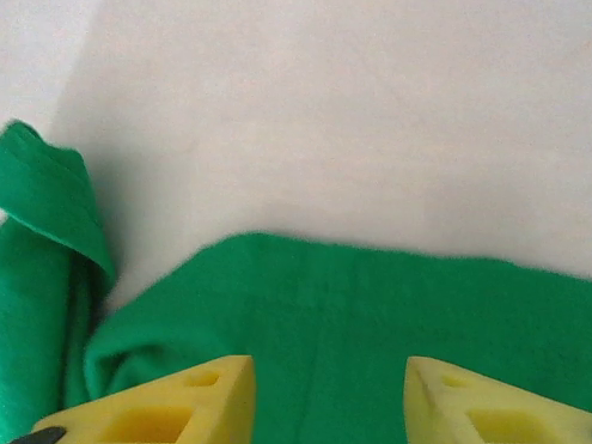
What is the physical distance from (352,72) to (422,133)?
0.03 metres

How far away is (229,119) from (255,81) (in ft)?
0.05

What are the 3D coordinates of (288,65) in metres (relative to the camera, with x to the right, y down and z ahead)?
(-0.002, -0.048, 0.144)

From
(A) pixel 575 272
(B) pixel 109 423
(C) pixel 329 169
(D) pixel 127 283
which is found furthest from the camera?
(D) pixel 127 283

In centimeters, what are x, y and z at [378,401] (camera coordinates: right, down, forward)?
(2.2, 4.7, 12.3)

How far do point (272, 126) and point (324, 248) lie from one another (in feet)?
0.14

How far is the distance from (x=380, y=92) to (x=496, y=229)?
0.05 metres

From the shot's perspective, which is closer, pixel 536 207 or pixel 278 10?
pixel 536 207

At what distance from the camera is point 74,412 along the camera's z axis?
7.1 cm

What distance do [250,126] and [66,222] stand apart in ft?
0.20

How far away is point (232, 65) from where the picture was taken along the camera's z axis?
0.493 ft

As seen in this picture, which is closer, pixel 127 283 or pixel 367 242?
pixel 367 242

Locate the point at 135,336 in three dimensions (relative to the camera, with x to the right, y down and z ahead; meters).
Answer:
(-0.047, 0.034, 0.143)

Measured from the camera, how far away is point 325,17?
0.457ft

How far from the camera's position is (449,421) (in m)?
0.07

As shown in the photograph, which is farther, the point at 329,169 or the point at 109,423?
the point at 329,169

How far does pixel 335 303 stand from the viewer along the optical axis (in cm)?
12.8

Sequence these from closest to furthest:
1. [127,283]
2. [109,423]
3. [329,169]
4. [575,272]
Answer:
[109,423]
[575,272]
[329,169]
[127,283]

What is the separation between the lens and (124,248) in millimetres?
166

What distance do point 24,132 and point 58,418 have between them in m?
0.10

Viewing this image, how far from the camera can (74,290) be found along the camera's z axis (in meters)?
0.15

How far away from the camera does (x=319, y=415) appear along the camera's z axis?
12.8cm

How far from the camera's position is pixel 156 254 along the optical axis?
0.16m
